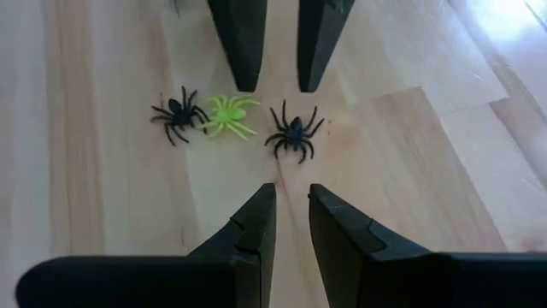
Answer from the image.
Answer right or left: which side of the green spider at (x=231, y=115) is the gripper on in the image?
right
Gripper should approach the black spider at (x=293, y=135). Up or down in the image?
up
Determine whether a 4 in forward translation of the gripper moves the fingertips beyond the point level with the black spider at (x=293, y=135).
Yes
